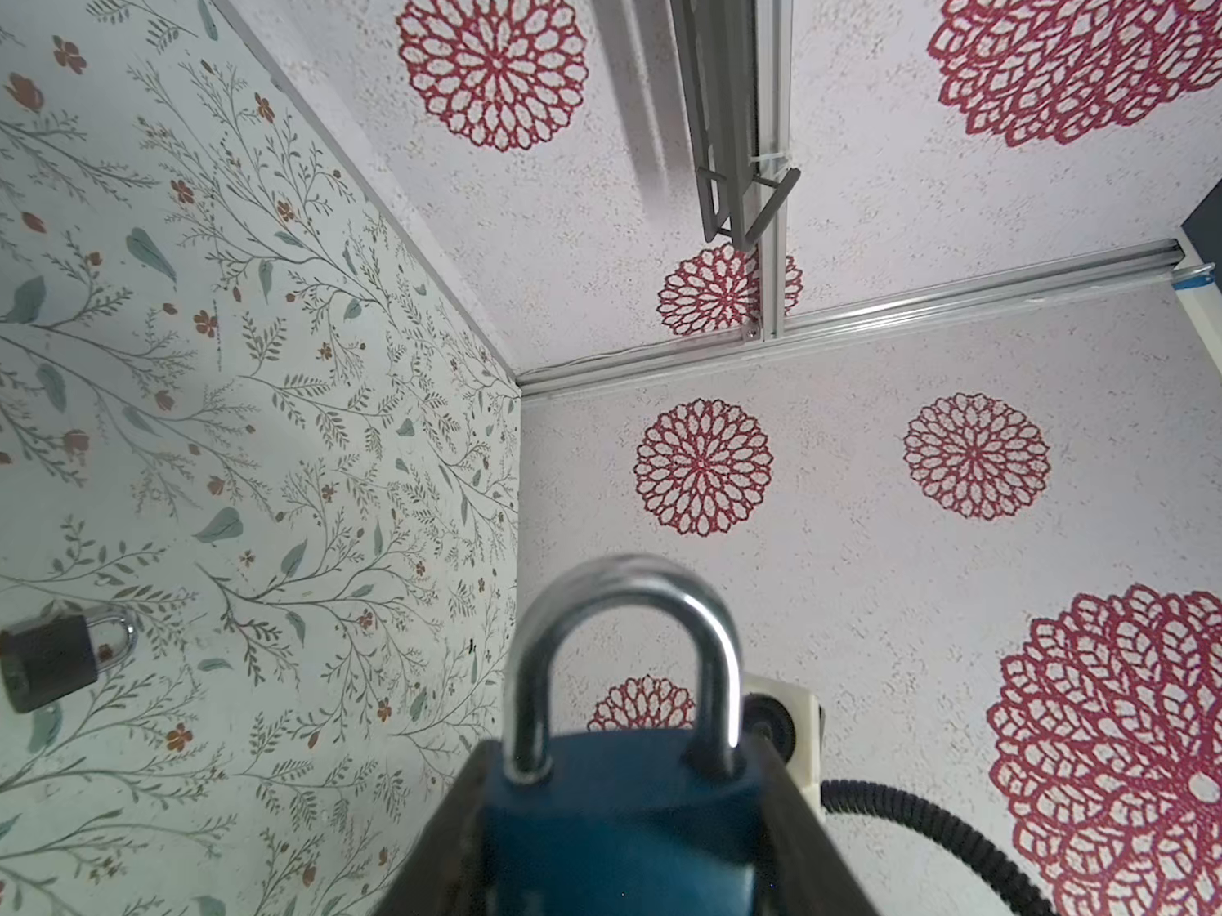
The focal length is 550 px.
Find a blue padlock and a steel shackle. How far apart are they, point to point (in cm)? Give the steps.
Blue padlock: pixel (621, 819), depth ≈ 7.1 cm
Steel shackle: pixel (643, 591), depth ≈ 7.6 cm
Difference across the image ≈ 2.7 cm
Depth difference = 7.6 - 7.1 = 0.5 cm
Total distance = sqrt(difference across the image^2 + depth difference^2) = sqrt(2.7^2 + 0.5^2) = 2.7 cm
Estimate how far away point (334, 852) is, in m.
0.404
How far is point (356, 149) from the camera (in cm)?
55.7
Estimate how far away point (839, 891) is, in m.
0.062
